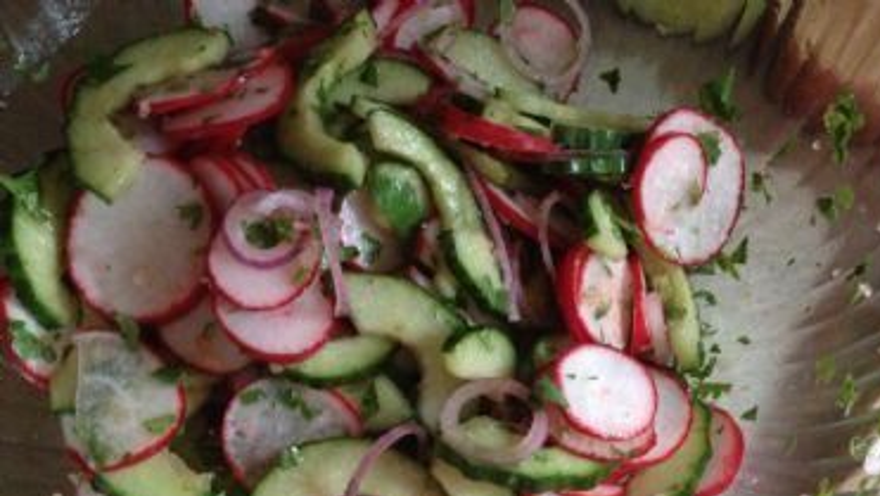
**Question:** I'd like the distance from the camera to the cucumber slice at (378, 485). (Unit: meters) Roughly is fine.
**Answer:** 0.49 m

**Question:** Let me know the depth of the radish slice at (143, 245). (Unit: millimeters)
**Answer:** 499 mm

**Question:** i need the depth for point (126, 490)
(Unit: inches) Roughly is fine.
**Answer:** 19 in

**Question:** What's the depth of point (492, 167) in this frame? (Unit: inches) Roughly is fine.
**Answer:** 20 in

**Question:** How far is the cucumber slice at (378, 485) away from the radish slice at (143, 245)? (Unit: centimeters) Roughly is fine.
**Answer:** 8 cm

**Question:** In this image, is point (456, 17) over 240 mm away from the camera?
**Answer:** yes

